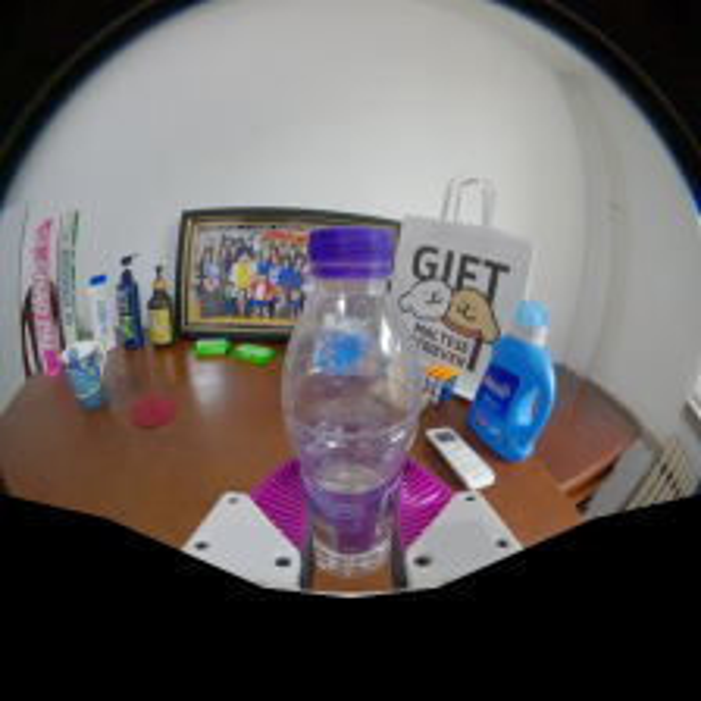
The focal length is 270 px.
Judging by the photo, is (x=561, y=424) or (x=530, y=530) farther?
(x=561, y=424)

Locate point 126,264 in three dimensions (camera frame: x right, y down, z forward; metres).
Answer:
(-0.554, -0.208, 0.468)

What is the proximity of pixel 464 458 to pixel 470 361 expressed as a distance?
219 mm

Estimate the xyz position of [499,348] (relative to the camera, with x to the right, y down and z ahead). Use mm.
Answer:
(231, 0, 386)

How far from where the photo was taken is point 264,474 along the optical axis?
304mm

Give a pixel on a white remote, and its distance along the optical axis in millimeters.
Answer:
(461, 458), 344 millimeters

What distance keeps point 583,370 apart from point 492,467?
1015 mm

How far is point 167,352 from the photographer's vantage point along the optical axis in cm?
55.5

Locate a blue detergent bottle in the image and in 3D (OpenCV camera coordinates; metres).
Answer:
(517, 380), at (0.250, 0.047, 0.357)

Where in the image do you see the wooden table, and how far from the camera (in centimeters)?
(173, 455), 29.0 centimeters

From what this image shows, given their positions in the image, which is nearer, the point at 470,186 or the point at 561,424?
the point at 561,424

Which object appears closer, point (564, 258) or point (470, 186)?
point (470, 186)

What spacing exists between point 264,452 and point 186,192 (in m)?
0.714

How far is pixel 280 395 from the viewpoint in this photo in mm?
472

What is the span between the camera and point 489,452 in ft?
1.249

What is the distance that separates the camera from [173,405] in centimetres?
38.6

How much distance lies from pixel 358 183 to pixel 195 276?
505 mm

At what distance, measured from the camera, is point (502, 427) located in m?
0.376

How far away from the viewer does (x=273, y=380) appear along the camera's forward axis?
520 millimetres

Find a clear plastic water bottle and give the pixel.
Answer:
(348,392)

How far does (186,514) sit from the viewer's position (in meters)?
0.215
